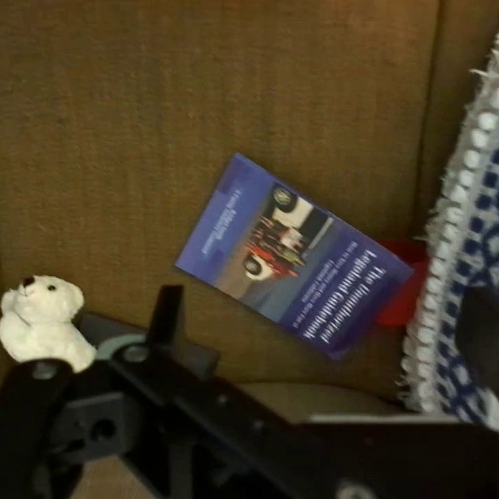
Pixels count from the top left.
Prompt: The length of the book at pixel [292, 257] is what?
(A) 11.2 centimetres (B) 22.9 centimetres (C) 46.6 centimetres (D) 94.8 centimetres
Response: B

Prompt: What's the distance between the book at pixel [292, 257] and the orange cup at pixel [404, 294]?
(A) 8.5 centimetres (B) 19.7 centimetres (C) 29.9 centimetres (D) 13.0 centimetres
Response: D

